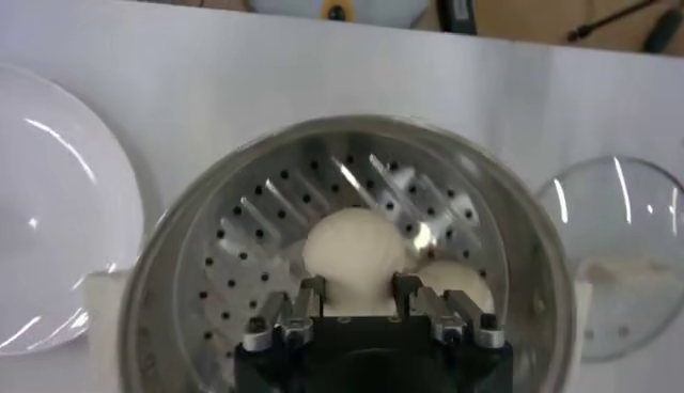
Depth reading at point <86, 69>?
14.6 in.
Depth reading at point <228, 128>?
15.8 in.
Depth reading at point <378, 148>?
10.7 in.
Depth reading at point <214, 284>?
11.1 in.
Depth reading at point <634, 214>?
18.6 in.
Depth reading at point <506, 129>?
17.5 in.
